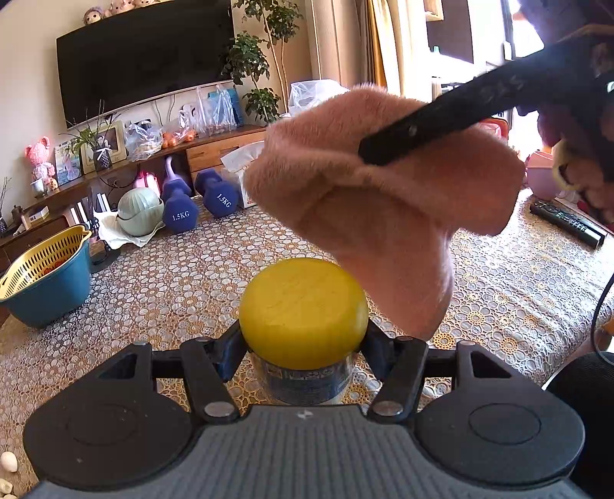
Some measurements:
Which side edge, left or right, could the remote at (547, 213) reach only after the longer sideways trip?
Left
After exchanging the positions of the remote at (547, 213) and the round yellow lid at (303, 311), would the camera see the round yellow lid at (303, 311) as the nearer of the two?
No
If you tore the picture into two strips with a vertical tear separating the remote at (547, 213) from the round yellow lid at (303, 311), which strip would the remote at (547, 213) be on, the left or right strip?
Right
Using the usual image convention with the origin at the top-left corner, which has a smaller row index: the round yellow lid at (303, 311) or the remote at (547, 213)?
The remote
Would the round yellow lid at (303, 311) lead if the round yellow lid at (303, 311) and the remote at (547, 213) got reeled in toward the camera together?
Yes
